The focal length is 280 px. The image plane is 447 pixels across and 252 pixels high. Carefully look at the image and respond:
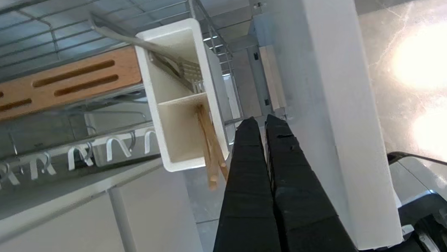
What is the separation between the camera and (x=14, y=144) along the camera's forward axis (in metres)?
0.48

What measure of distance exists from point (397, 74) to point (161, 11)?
66.1 cm

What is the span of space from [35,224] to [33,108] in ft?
0.50

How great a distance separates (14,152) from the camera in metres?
0.49

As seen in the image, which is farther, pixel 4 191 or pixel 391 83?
pixel 391 83

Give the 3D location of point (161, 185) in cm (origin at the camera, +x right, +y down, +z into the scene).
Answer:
(-15.4, 14.8, 68.9)

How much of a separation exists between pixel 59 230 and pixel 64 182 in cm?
14.5

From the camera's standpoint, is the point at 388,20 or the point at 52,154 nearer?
the point at 52,154

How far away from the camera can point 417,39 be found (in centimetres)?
75.5

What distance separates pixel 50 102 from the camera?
37.6 cm

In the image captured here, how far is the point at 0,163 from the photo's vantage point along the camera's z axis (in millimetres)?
451

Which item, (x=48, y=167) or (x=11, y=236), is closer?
(x=11, y=236)

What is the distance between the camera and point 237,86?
2.843 feet

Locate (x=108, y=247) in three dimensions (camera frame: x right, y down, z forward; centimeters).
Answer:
(-19.3, 20.4, 46.3)

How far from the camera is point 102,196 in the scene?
495 mm

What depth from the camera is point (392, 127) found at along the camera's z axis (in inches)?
30.78

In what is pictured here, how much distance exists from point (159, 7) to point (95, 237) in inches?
18.19
